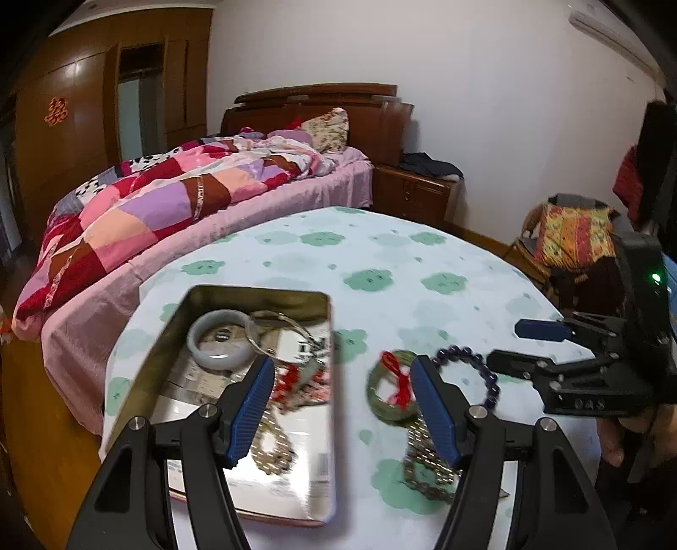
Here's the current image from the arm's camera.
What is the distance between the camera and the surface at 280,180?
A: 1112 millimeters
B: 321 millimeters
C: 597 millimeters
A
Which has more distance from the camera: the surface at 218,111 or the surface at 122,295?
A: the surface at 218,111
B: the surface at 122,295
A
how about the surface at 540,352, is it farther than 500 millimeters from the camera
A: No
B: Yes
A
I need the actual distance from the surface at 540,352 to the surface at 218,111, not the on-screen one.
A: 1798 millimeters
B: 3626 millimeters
B
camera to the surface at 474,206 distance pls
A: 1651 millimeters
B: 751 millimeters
A
